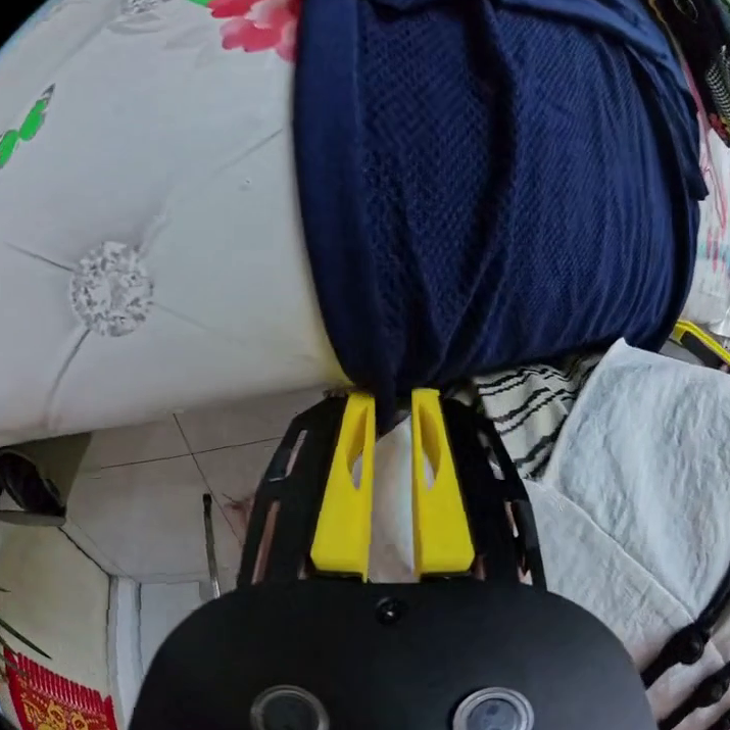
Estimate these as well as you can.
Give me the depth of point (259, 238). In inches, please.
Approx. 3.8 in.
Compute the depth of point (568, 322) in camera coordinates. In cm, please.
Approx. 16.3 cm.
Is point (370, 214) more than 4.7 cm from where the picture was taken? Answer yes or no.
Yes.
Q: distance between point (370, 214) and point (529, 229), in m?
Approx. 0.084 m.
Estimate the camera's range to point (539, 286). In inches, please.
Approx. 5.5 in.
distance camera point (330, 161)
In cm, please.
Approx. 8.8 cm.
